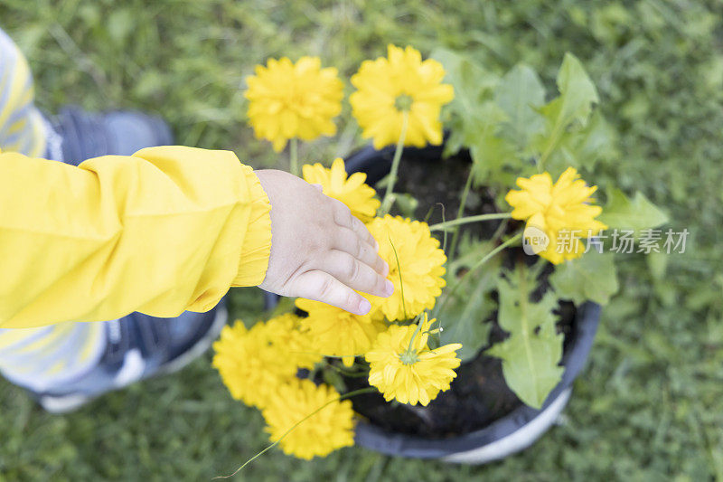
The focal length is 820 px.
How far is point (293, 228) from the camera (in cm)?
55.0
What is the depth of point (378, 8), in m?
0.985
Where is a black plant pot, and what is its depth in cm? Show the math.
Location: (506, 426)
Endpoints: (392, 149), (509, 453)
Span in the image = √((509 - 392)² + (453 - 149)²) = 326 px
Physical span ≈ 27.8 cm
Distance from the camera = focal length · physical span / span in the image = 820 · 27.8 / 326 = 69.9 cm
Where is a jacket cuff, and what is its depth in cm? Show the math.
Location: (255, 235)
Endpoints: (252, 169), (252, 285)
Span in the image = 285 - 169 = 116 px
Physical span ≈ 7.6 cm
Distance from the camera = focal length · physical span / span in the image = 820 · 7.6 / 116 = 53.7 cm
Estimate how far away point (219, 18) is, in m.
1.019
